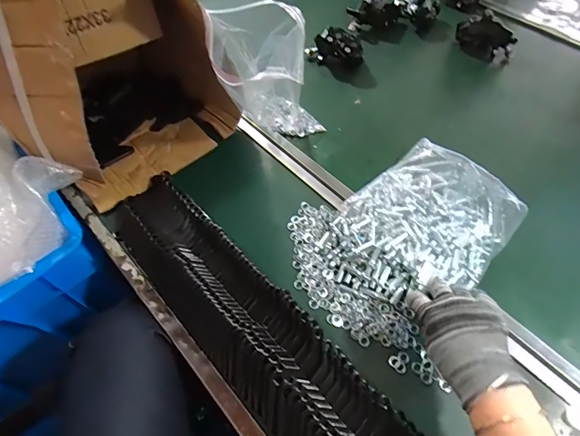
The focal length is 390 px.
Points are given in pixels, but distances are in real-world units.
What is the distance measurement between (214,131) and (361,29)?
43.8cm

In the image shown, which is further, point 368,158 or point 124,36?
point 368,158

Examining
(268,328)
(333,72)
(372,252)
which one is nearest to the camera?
(268,328)

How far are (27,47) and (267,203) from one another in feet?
1.166

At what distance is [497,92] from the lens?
0.720 metres

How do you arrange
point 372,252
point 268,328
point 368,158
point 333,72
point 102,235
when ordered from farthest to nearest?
point 333,72 > point 368,158 > point 102,235 > point 372,252 > point 268,328

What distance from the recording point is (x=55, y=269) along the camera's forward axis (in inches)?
20.55

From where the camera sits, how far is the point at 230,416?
1.416 feet

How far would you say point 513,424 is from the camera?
315mm

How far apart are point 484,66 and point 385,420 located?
0.691 meters

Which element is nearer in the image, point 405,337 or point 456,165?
point 405,337

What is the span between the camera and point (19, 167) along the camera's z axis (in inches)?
21.07

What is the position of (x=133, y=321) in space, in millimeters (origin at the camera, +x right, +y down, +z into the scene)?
(-195, 128, 481)

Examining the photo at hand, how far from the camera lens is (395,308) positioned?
48.8 centimetres

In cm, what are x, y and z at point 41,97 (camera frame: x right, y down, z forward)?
(-31.4, -15.1, 48.7)

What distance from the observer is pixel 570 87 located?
0.740 metres

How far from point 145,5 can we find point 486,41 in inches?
25.79

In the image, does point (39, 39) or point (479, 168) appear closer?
point (39, 39)

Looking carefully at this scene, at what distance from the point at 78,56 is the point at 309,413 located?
0.510 metres

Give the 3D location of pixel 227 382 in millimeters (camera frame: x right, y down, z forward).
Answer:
(-72, 189, 447)

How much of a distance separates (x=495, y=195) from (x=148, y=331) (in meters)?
0.486

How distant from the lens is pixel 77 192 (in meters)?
0.608

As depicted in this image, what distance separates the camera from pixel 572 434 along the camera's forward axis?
15.96 inches
